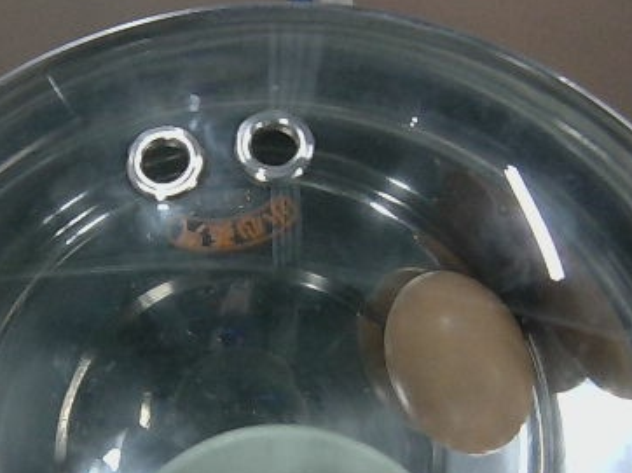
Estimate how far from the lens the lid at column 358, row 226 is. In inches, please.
10.0in
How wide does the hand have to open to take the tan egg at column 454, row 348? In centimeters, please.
4.2cm
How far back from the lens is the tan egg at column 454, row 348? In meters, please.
0.241m
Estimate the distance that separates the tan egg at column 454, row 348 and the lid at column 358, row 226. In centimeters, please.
4.8cm
